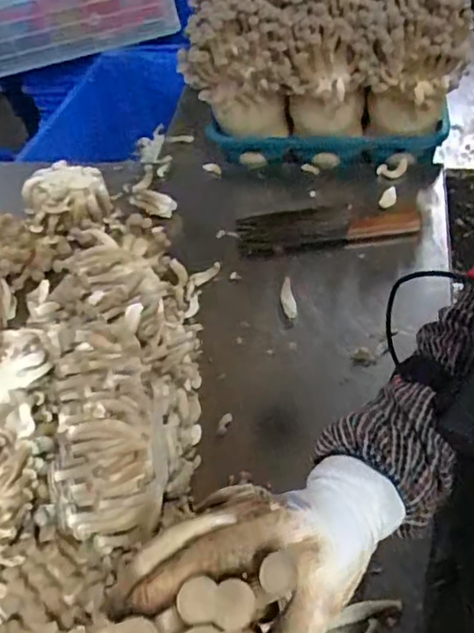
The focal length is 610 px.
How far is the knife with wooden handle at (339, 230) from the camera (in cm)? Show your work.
Edge pixels: (236, 238), (419, 215)
True size ≈ 30.4 cm
Size in the image = √((419 - 236)² + (238 - 215)²) = 184 px
Distance = focal length × true size / size in the image = 610 × 30.4 / 184 = 100.8 cm
